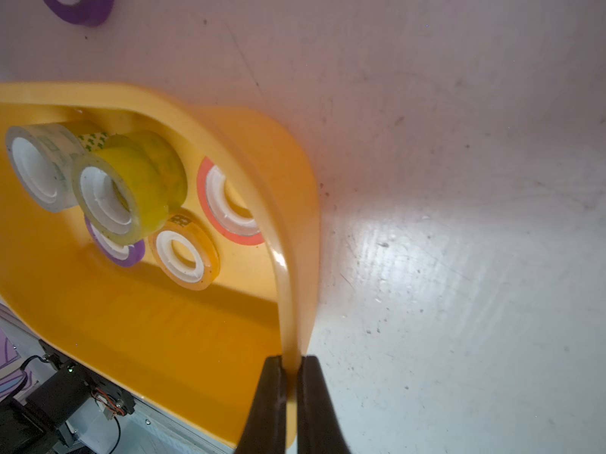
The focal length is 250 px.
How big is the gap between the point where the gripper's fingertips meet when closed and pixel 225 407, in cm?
8.3

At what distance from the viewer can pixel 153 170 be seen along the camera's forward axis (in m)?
0.147

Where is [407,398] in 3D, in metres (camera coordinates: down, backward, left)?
(0.104, -0.166, -0.068)

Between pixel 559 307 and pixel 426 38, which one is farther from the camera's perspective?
pixel 559 307

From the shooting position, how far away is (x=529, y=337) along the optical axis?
0.120 m

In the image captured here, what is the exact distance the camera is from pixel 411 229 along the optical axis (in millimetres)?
119

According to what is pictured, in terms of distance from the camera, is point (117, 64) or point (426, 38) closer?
point (426, 38)

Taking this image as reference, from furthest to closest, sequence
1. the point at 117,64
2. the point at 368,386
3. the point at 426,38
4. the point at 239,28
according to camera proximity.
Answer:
the point at 368,386
the point at 117,64
the point at 239,28
the point at 426,38

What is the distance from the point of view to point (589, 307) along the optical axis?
0.347ft

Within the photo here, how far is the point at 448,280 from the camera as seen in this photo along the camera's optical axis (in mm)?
123

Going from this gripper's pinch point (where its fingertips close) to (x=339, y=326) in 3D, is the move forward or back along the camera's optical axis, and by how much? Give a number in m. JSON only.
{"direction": "forward", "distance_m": 0.066}

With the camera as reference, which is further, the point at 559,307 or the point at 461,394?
the point at 461,394

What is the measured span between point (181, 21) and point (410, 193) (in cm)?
12.8

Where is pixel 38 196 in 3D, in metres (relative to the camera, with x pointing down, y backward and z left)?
(-0.019, -0.162, 0.172)

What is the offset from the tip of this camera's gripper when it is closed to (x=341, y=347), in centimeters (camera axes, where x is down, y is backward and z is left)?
(2.4, -7.4, -2.6)

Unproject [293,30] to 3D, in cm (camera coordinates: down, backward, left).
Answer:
(-7.4, -10.3, 0.4)

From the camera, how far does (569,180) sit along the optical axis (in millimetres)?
91

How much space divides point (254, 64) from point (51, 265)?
0.241 meters

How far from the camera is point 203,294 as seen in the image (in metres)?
0.200

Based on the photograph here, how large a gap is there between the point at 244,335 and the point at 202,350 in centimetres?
2.9

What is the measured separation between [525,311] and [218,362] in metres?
0.171

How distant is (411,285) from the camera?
131mm

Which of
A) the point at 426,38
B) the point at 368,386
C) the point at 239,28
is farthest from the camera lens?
the point at 368,386

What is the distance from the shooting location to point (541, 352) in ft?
0.397

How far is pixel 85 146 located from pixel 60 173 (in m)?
0.020

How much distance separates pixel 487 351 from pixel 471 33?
133 mm

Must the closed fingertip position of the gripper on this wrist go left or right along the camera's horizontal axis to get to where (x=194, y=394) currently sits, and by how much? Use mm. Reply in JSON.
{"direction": "left", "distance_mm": 65}
